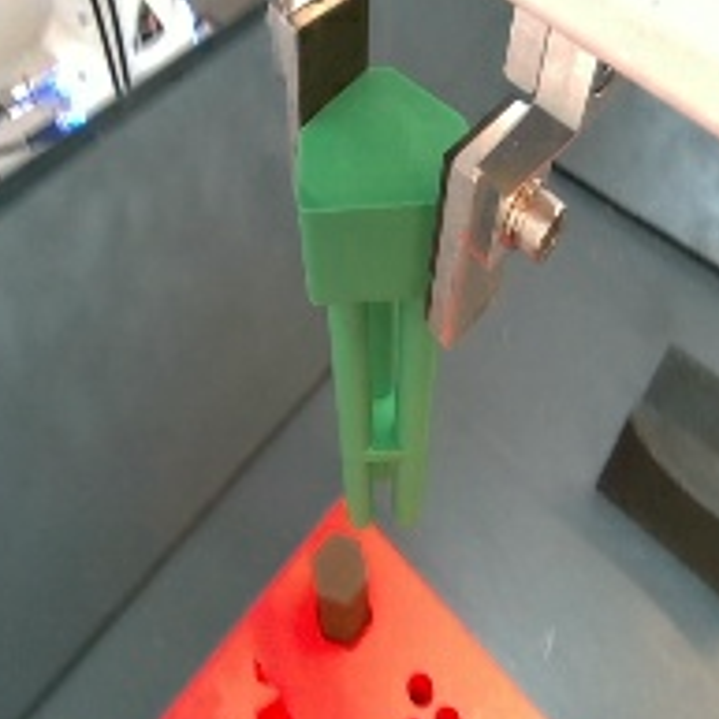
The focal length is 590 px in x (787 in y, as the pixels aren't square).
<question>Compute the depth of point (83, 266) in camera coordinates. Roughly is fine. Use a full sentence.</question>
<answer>The camera sees point (83, 266) at a depth of 391 millimetres.</answer>
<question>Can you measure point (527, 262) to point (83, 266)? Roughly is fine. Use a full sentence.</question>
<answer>A string stretched from point (527, 262) to point (83, 266) would measure 388 millimetres.</answer>
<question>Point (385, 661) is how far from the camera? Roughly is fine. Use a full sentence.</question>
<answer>The distance between the lens and point (385, 661) is 344 millimetres.</answer>
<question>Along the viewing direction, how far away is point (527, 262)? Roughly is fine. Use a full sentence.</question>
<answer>The picture puts point (527, 262) at a depth of 562 millimetres.</answer>
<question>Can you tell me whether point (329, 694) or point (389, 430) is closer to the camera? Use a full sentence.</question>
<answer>Between point (329, 694) and point (389, 430), the lens is nearest to point (389, 430).</answer>
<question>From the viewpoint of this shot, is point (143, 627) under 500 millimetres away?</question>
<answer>yes</answer>
